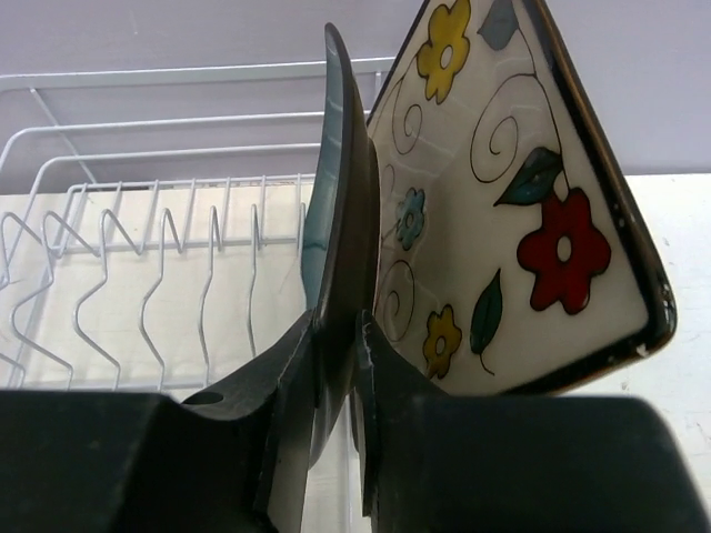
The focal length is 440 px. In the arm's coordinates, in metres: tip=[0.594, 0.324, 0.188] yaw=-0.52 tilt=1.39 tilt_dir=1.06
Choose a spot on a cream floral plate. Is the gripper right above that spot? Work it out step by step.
Cream floral plate: at (522, 280)
Going straight down, the gripper lands at: (337, 321)
Error right in the picture: about 0.063 m
Error up in the picture: about 0.012 m
Picture right, in the arm's axes = (cos(yaw), sin(yaw)) = (cos(-0.52), sin(-0.52)) = (0.868, -0.497)
Picture up, in the arm's axes = (-sin(yaw), cos(yaw)) = (0.497, 0.868)
Move = error right * picture right + error up * picture up = 0.063 * (0.868, -0.497) + 0.012 * (0.497, 0.868) = (0.061, -0.021) m
New position = tip + move = (0.594, 0.324) + (0.061, -0.021) = (0.655, 0.303) m
Length of the move = sqrt(0.061^2 + (-0.021)^2) = 0.065 m
Lined up (within 0.02 m)? 0.065 >= 0.02, so no
